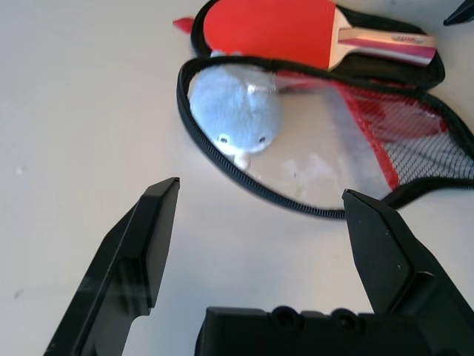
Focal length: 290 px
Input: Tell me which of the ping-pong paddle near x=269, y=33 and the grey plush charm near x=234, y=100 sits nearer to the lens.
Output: The grey plush charm.
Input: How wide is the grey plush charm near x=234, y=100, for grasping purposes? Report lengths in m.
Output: 0.080 m.
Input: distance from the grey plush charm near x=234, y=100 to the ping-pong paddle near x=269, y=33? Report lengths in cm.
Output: 14.4 cm.
